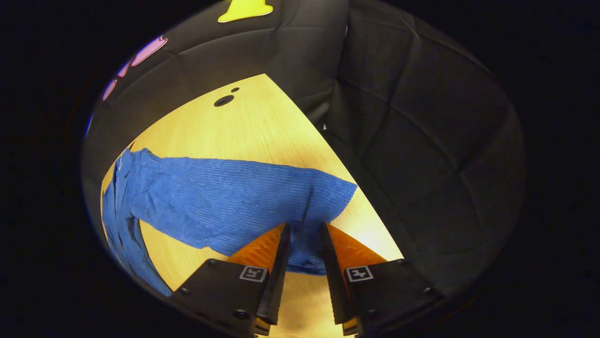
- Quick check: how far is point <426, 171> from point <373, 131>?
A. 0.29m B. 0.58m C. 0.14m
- A
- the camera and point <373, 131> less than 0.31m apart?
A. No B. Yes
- A
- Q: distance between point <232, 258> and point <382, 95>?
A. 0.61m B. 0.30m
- A
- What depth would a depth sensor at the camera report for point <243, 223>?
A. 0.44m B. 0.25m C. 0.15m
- C
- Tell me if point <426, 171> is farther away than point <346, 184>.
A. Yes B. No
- A
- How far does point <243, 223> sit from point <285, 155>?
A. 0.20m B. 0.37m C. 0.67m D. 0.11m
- D
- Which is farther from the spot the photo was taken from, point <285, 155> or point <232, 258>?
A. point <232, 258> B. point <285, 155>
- B
